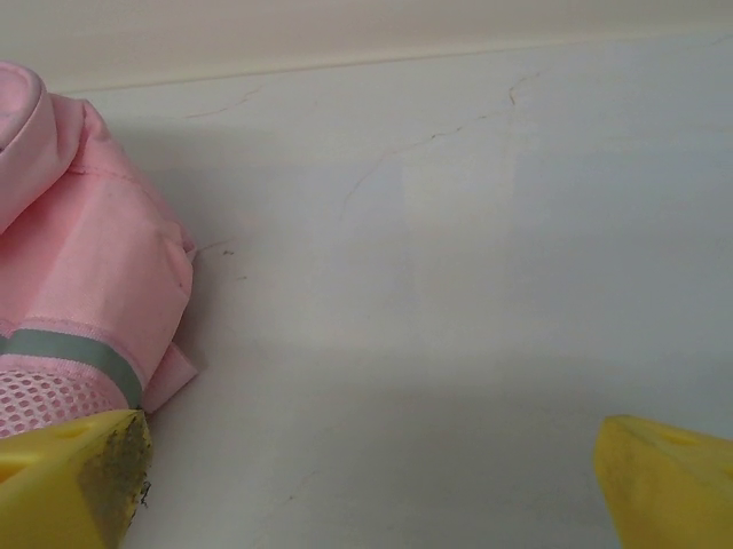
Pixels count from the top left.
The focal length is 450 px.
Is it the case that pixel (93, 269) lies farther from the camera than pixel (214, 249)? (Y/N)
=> N.
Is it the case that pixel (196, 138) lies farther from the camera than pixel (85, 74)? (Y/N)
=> N.
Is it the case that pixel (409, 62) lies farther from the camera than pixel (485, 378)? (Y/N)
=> Y.
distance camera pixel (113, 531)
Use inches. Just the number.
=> 3.3
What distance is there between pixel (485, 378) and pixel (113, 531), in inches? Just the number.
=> 5.3
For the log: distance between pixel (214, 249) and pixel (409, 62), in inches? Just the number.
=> 9.3
